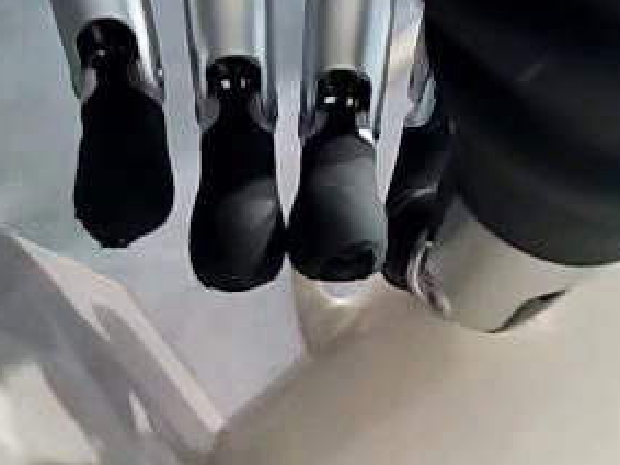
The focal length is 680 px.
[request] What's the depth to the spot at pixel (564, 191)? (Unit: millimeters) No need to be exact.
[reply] about 72 mm
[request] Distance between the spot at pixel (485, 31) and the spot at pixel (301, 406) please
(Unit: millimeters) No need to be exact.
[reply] about 88 mm
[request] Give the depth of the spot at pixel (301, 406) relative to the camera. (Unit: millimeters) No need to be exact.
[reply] about 133 mm
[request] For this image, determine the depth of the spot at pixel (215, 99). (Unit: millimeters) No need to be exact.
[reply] about 133 mm
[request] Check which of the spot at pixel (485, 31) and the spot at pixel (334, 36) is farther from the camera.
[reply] the spot at pixel (334, 36)
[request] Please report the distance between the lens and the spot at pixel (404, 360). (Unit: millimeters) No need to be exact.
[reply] about 126 mm
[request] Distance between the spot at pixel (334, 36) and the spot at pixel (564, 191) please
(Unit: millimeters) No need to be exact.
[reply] about 63 mm
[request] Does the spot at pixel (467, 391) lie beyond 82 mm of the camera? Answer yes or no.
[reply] yes
